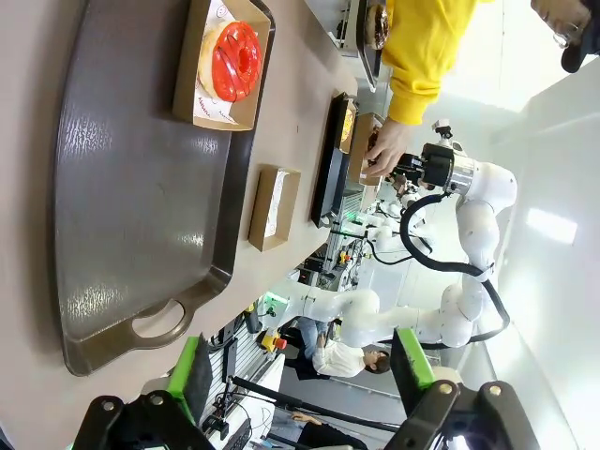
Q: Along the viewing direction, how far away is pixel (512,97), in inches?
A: 132.1
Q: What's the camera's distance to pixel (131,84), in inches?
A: 9.5
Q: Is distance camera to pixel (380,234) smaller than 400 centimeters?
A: Yes.
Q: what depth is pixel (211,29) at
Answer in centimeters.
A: 30.1
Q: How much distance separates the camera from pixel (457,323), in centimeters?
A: 79.2
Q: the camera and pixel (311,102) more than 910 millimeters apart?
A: No.
